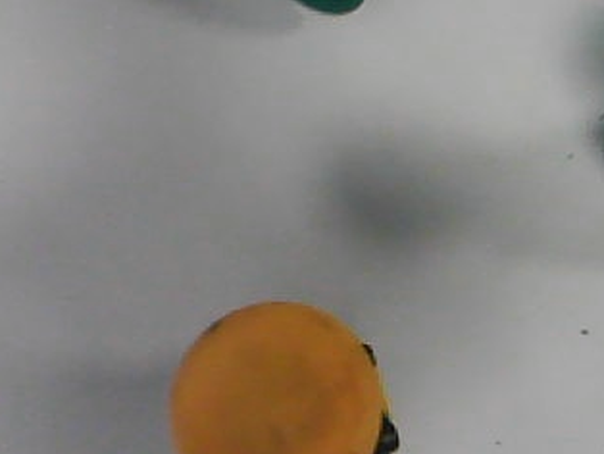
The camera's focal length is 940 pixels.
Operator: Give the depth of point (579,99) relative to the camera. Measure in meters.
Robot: roughly 0.256 meters
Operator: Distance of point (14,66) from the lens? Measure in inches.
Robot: roughly 10.6 inches
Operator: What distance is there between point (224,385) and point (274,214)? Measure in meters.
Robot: roughly 0.090 meters
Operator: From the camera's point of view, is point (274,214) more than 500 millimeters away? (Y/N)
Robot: N
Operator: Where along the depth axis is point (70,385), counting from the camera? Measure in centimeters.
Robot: roughly 24.7 centimeters
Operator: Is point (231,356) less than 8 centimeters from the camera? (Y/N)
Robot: N
